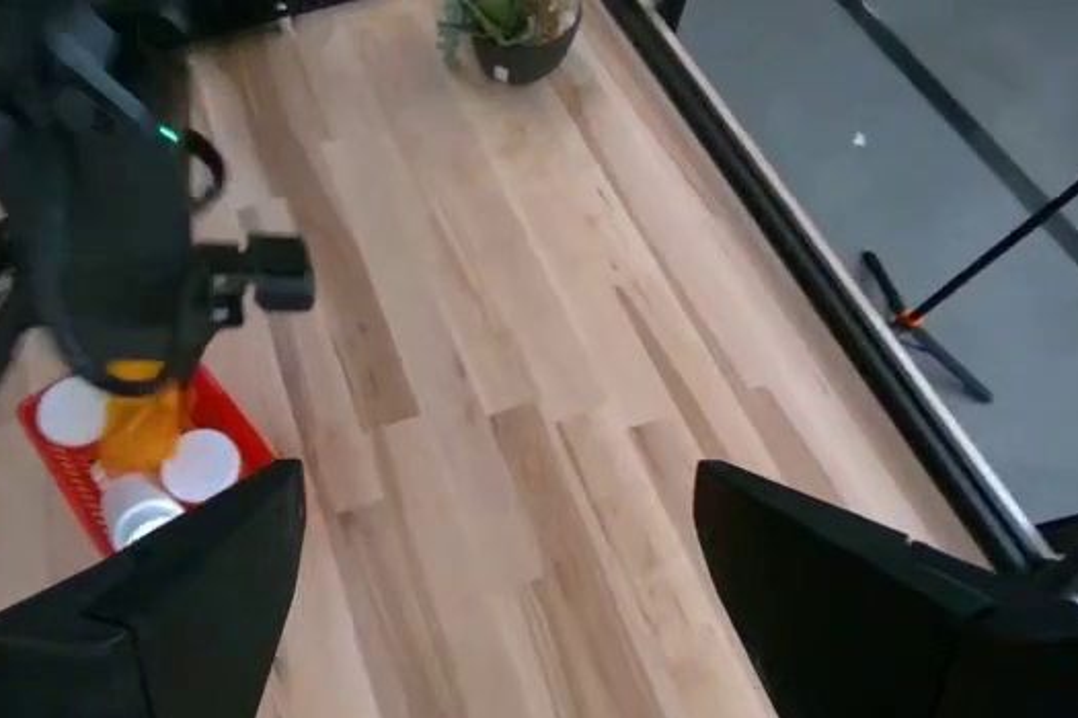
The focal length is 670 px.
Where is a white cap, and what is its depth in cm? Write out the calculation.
Pixel: (200, 470)
Opposite edges: (167, 486), (232, 443)
Size in pixels = √((232 − 167)² + (486 − 443)²) = 78 px
Physical size ≈ 4.5 cm
Depth = focal length × physical size ÷ size in pixels = 670 × 4.5 ÷ 78 = 38.7 cm
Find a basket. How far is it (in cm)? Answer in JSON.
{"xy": [68, 462], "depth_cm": 41.4}
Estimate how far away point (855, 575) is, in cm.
7.1
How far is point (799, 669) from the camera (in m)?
0.081
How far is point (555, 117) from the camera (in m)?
0.605
